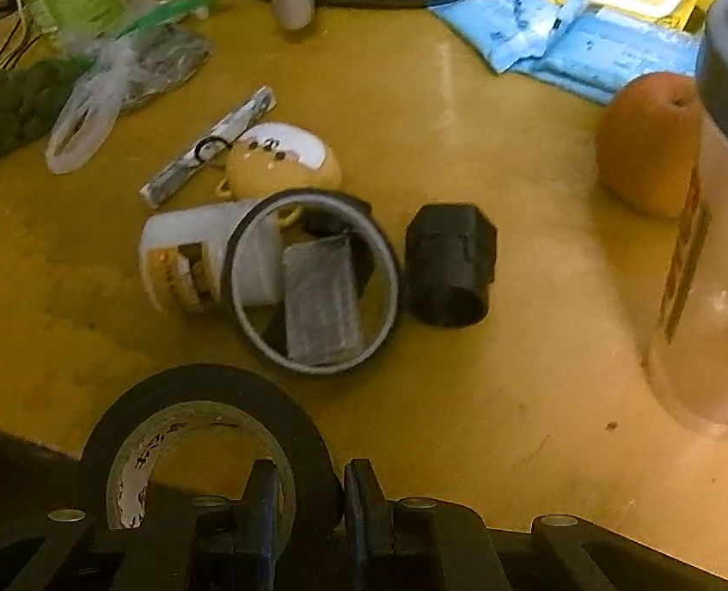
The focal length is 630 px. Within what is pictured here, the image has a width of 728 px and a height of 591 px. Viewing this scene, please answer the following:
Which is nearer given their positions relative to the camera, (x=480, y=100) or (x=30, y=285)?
(x=30, y=285)

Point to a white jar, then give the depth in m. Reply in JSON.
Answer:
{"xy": [183, 264], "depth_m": 0.303}

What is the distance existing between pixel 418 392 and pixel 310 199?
0.10 metres

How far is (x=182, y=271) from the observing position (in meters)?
0.30

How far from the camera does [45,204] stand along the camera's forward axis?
433 mm

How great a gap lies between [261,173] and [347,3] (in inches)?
10.06

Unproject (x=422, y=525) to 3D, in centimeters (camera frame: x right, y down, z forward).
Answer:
(1.0, 3.7, 9.9)

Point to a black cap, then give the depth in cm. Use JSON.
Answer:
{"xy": [449, 264], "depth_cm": 29.2}

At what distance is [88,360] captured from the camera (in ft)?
1.11

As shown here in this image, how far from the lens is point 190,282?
0.30 m

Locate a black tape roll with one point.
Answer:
(206, 436)

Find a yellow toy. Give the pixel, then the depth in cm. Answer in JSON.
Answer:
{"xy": [276, 161], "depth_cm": 34.7}

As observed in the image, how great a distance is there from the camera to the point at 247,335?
28.1 cm

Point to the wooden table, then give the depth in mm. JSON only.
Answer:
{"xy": [492, 393], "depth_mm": 290}

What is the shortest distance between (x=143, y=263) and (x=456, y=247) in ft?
0.50

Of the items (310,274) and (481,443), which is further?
(310,274)

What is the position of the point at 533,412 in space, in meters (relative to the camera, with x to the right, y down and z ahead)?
(0.077, 0.052, 0.281)

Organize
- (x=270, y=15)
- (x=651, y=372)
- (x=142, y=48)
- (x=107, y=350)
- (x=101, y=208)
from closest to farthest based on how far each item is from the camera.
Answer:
(x=651, y=372), (x=107, y=350), (x=101, y=208), (x=142, y=48), (x=270, y=15)

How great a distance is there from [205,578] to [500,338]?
23.7 cm

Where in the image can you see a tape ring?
(313, 280)

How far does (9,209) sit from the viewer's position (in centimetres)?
43.7

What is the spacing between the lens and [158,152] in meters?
0.44

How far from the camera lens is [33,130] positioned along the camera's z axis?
1.584 ft
